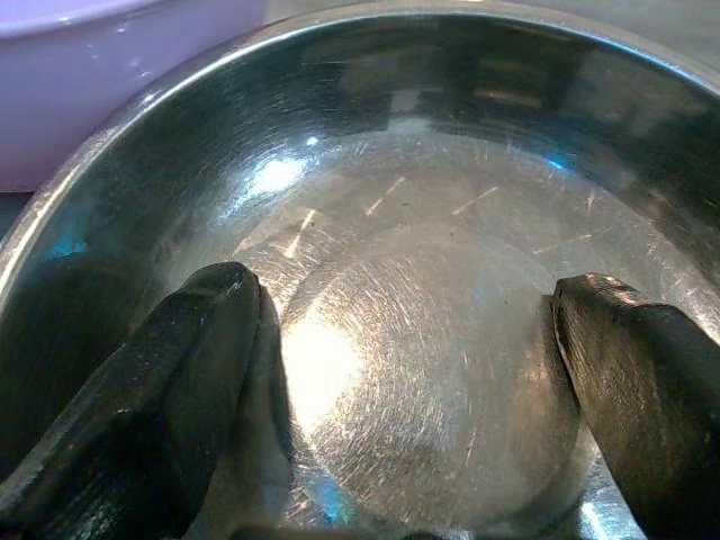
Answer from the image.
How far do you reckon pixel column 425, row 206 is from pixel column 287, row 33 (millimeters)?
53

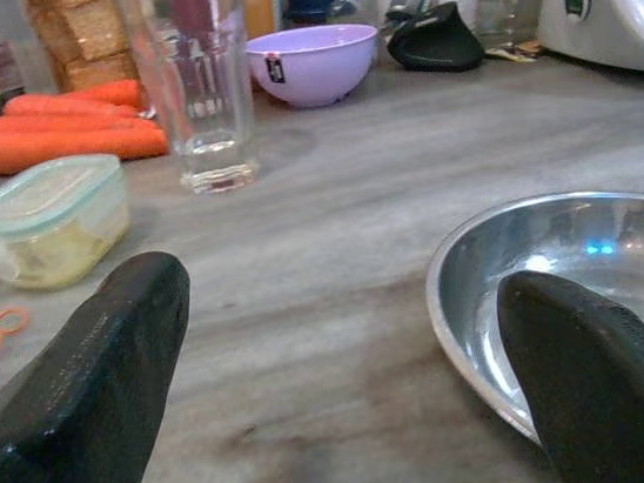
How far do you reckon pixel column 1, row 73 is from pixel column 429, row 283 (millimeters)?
554

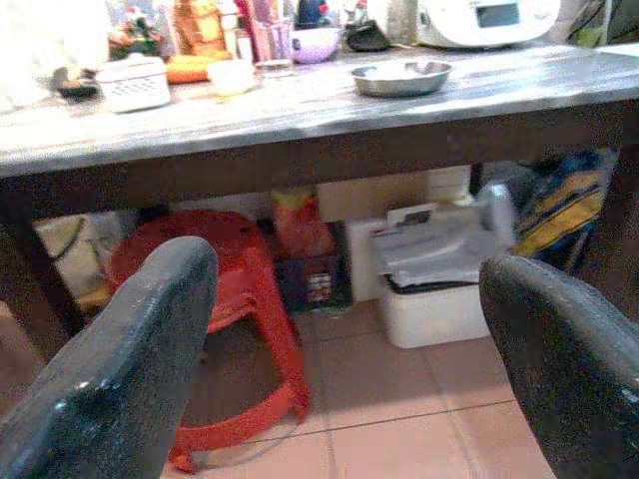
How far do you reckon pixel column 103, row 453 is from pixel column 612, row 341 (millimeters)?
77

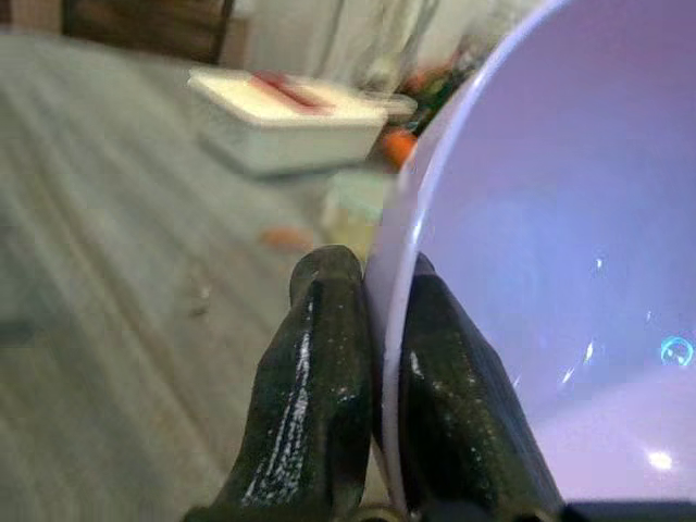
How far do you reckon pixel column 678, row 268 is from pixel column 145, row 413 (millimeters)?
196

